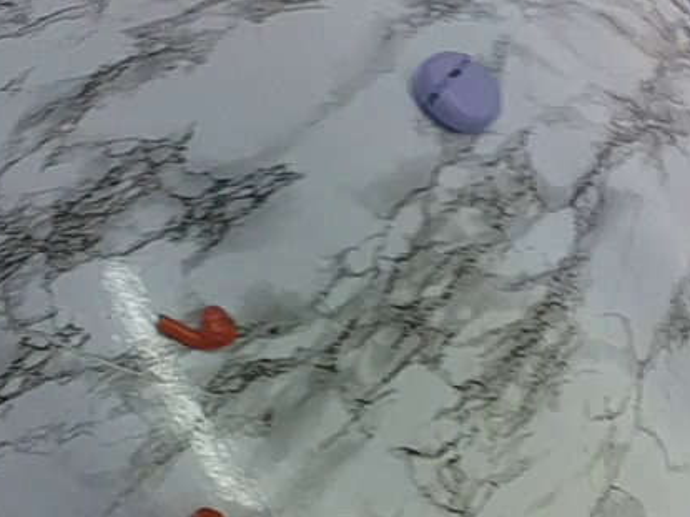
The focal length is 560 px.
Checking: how far is the spot at pixel (193, 348) from my camera right now (centimetres)? A rough figure will do. Just the number. 22
camera distance: the spot at pixel (0, 37) less than the spot at pixel (512, 172)? Reply YES or NO. YES
Tell me the distance from the camera to the spot at pixel (532, 481). Report lengths in centimetres. A rough figure will do. Just the number. 24
how far the spot at pixel (193, 348) from the spot at pixel (343, 481)
Report lengths in centimetres. A rough figure will do. Just the number. 8
what depth is the spot at pixel (343, 481) at
Report lengths in centimetres. A rough figure will do. Just the number. 22
